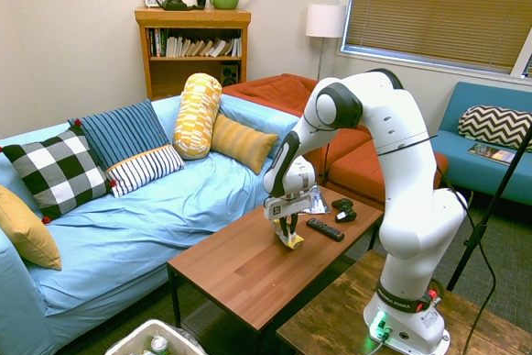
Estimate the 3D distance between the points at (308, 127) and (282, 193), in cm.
23.5
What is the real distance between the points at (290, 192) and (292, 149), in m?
0.173
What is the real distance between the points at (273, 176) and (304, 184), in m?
0.112
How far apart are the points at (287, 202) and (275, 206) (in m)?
0.055
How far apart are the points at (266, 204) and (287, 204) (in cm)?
8.1
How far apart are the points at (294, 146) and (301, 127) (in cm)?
5.6
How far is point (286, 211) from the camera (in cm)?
133.6
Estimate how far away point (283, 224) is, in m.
1.364
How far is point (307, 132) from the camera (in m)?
1.000
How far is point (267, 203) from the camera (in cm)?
130.0
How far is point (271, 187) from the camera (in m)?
1.154
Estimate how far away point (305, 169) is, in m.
1.170
